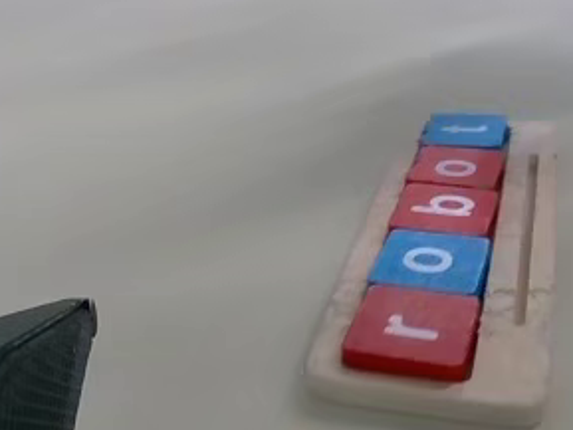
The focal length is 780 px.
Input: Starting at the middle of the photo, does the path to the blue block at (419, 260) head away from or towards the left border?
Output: Away from.
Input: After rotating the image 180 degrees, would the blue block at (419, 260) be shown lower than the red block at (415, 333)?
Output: Yes.
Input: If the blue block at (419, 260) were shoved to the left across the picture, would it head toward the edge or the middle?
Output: The middle.
